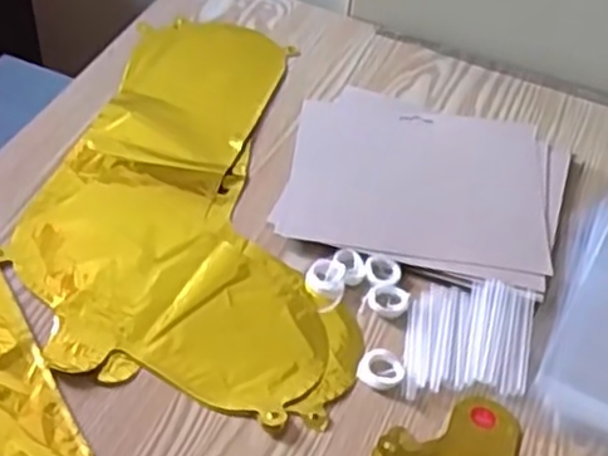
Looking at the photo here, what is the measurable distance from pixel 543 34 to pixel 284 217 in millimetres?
334

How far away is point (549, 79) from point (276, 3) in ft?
0.903

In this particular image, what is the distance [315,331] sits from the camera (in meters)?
0.567

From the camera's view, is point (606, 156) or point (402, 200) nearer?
point (402, 200)

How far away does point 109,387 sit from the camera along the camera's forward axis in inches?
20.50

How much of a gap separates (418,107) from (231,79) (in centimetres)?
17.0

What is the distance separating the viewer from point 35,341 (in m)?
0.534

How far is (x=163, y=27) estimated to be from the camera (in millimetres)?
798

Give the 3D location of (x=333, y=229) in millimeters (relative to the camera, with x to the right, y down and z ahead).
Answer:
(20, 1, 624)

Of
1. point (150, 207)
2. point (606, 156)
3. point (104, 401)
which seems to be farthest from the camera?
point (606, 156)

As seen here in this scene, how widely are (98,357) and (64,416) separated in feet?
0.161

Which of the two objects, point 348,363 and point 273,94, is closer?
point 348,363

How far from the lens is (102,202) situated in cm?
63.5

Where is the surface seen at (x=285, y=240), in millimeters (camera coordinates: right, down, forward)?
(-15, 9, 619)

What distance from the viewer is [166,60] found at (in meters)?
0.769

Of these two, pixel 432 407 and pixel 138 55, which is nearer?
pixel 432 407

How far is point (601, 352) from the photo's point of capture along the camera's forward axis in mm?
577

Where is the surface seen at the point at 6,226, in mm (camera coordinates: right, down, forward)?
(-228, -1, 605)

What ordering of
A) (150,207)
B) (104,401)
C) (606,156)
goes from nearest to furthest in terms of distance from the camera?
1. (104,401)
2. (150,207)
3. (606,156)

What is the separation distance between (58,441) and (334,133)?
35.1 cm

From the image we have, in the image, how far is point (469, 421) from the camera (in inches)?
20.88

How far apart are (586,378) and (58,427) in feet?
1.115

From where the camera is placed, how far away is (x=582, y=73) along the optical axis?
31.88 inches
